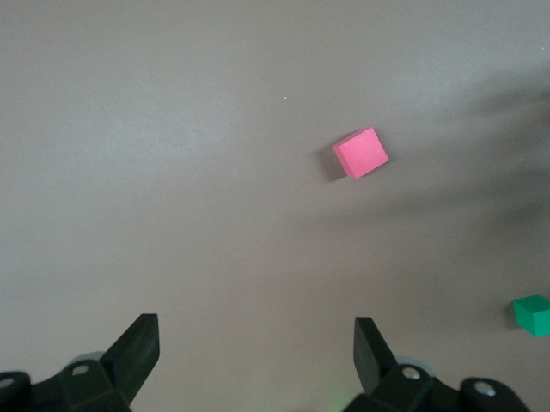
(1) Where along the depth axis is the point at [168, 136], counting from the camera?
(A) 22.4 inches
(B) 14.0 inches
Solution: A
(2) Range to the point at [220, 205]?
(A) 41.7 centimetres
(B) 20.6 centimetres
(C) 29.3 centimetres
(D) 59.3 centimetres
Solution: D
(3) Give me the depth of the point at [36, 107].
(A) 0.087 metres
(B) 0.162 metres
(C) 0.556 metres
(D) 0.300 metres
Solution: C
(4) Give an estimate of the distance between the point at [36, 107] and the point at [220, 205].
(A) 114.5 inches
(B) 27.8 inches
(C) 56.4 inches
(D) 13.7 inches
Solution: D
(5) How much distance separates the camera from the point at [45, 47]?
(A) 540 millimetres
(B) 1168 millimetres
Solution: A
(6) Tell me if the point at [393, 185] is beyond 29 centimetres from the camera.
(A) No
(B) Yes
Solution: B
